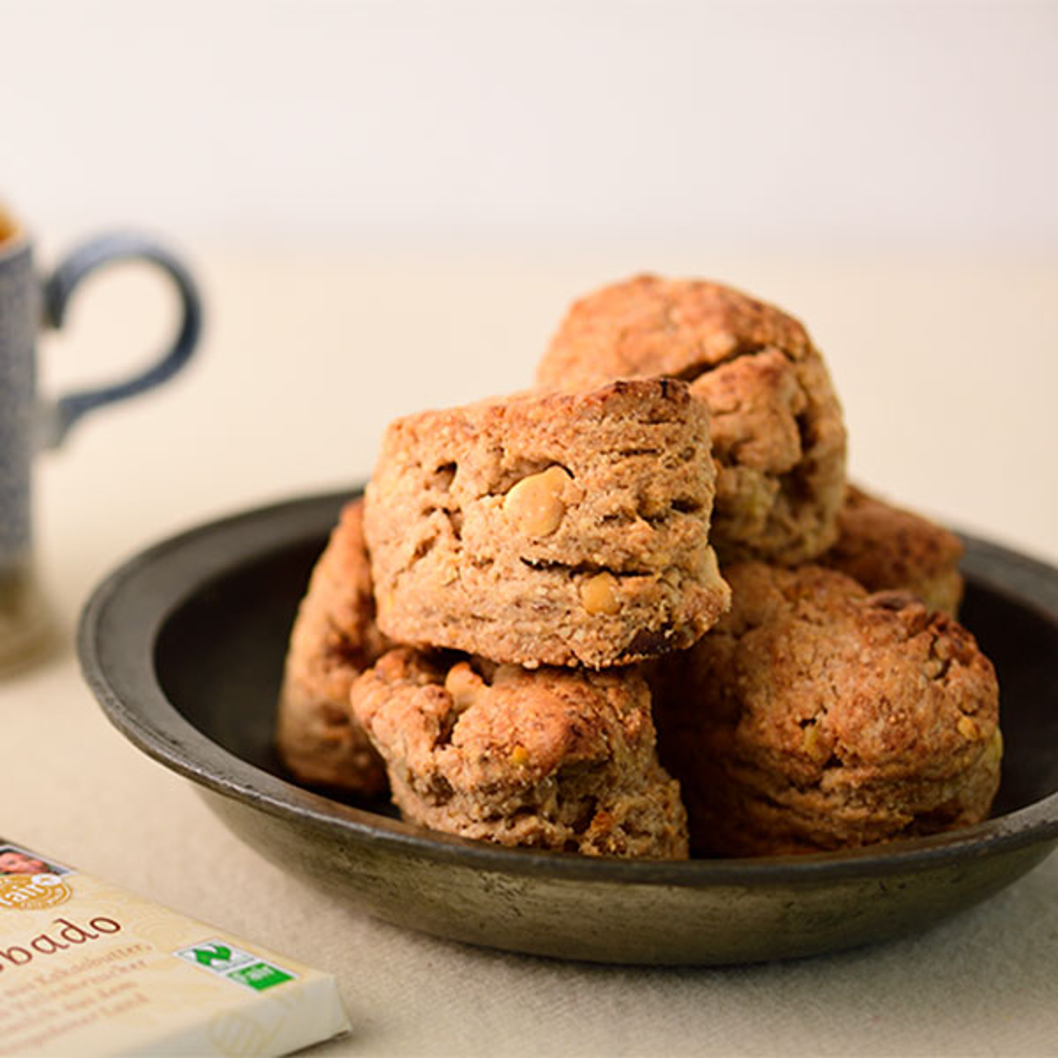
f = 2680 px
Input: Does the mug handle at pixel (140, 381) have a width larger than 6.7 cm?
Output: No
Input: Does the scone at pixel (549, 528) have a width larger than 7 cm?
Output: No
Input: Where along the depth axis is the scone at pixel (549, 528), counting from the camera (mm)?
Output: Somewhere near 425 mm.
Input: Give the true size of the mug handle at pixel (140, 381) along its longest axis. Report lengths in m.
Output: 0.051 m.
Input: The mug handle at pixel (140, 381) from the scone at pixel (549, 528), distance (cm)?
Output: That's roughly 21.0 cm.
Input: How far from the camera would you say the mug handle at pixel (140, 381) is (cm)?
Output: Around 61.1 cm.
